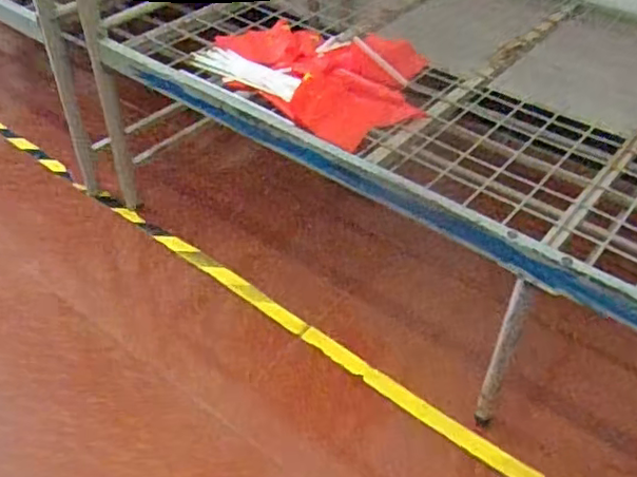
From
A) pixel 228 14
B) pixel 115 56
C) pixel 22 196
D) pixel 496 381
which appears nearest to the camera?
pixel 496 381

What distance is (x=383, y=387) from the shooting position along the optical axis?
4.209ft

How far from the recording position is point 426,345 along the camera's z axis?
1567mm

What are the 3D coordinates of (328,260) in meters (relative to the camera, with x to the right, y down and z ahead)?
(0.025, 0.054, 1.642)

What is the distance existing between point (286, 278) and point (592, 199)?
0.845m

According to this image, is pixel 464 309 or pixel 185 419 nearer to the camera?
pixel 185 419

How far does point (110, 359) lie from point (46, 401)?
134mm

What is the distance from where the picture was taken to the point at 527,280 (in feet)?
3.082

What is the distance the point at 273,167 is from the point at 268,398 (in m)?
0.582

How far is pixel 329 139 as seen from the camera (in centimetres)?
110.0

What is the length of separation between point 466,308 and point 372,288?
0.767ft

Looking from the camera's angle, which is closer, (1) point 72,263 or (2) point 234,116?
(2) point 234,116

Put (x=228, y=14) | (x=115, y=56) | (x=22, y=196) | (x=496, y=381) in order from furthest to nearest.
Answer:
(x=22, y=196) → (x=228, y=14) → (x=115, y=56) → (x=496, y=381)

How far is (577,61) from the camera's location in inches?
64.63

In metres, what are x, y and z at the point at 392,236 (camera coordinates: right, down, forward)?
(0.176, -0.004, 1.561)

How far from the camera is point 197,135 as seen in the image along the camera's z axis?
1.616m

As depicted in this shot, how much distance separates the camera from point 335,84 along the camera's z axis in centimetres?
120.3

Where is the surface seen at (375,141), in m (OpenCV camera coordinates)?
(0.097, -0.163, 1.115)

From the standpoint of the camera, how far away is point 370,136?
1.122 meters

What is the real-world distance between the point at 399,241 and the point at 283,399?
47.2 centimetres

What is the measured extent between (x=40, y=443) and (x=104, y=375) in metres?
0.164

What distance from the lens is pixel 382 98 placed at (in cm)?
118.2

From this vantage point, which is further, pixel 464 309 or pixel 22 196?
pixel 22 196
